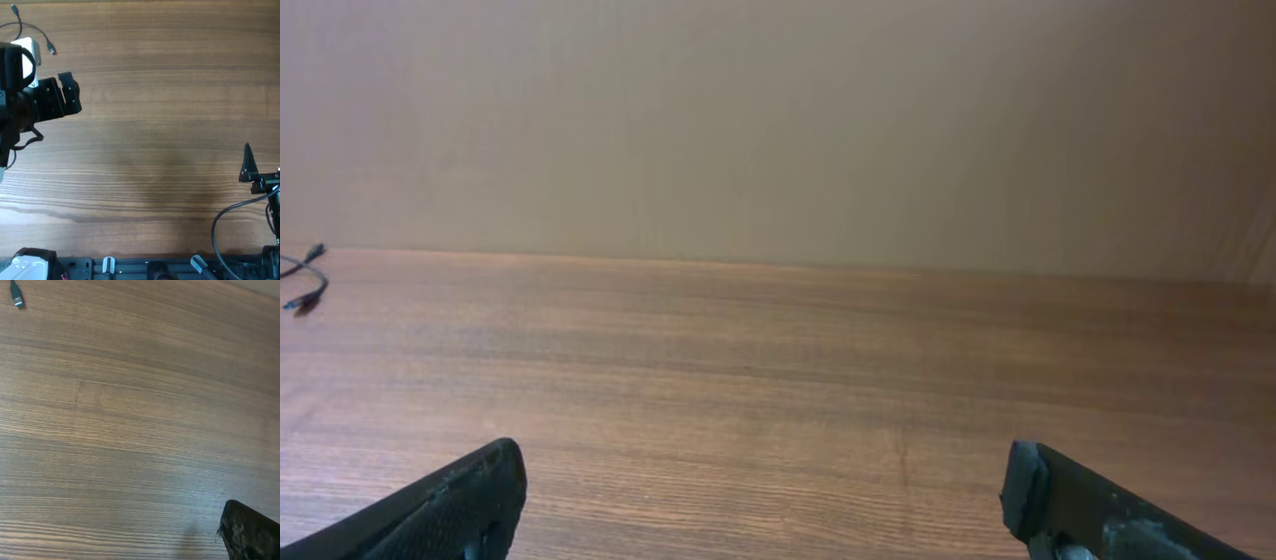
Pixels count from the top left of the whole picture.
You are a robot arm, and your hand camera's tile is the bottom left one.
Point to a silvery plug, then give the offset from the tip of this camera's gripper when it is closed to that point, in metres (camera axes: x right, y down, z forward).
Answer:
(17, 295), offset (-0.180, -0.232, 0.283)

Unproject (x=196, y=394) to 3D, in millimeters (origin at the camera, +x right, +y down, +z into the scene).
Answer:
(101, -46, 482)

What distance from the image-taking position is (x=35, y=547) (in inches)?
13.07

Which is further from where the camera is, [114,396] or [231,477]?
[231,477]

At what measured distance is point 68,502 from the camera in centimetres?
36.0

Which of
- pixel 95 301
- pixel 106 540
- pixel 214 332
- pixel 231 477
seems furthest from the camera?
pixel 214 332

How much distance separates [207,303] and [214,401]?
8.16 inches

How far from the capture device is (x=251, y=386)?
1.762ft

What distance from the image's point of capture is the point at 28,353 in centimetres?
37.5

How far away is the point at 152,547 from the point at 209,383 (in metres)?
0.31

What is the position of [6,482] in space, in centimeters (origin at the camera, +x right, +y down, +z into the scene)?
(-18.7, 8.8, 33.1)

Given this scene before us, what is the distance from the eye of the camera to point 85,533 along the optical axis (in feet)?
1.19

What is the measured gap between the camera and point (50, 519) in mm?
346

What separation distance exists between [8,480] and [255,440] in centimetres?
44.4

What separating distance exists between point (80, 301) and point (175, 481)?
34.9 centimetres

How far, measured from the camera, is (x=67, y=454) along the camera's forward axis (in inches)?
14.63

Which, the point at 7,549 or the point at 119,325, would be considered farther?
the point at 119,325

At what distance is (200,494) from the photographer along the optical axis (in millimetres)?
448
